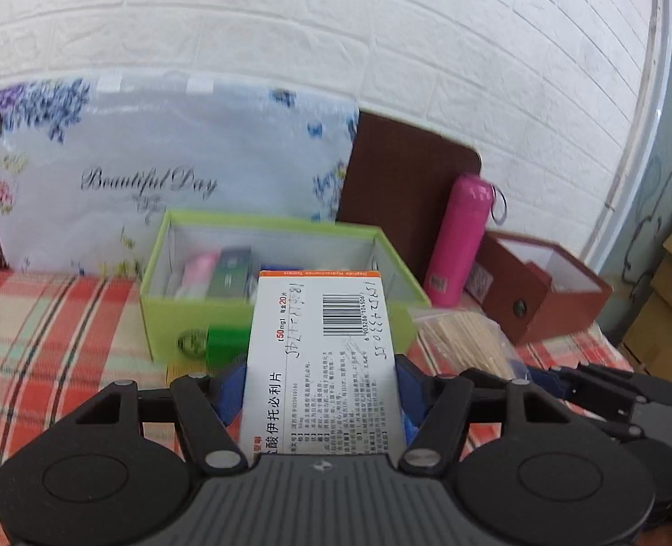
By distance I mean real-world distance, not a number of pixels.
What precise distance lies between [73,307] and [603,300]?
2.775 ft

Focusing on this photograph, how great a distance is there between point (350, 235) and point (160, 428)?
0.32m

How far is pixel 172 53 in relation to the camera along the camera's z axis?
286mm

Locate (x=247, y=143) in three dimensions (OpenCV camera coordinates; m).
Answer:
(-0.098, -0.147, 0.353)

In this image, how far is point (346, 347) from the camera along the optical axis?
0.468 feet

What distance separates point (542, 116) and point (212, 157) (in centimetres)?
52.8

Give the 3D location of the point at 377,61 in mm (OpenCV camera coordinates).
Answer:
(54, -261, 358)

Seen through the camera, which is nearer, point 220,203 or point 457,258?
point 220,203

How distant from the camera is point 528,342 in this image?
46.3cm

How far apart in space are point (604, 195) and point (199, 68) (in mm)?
874

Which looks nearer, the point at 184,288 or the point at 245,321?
the point at 245,321

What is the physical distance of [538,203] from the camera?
0.57 meters

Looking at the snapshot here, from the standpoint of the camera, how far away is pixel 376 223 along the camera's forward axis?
0.46 meters

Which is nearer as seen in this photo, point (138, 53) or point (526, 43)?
point (138, 53)

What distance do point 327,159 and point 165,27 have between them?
0.838ft

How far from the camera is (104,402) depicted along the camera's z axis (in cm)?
7.1

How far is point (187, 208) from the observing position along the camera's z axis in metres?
0.37

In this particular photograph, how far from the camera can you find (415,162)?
1.402 feet

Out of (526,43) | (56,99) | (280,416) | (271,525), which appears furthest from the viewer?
(526,43)

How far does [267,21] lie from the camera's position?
29.8 centimetres

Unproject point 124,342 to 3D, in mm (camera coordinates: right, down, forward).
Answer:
(-219, 72, 296)

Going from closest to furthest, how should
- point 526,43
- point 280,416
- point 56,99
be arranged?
point 280,416 < point 56,99 < point 526,43

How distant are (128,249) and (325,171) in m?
0.27
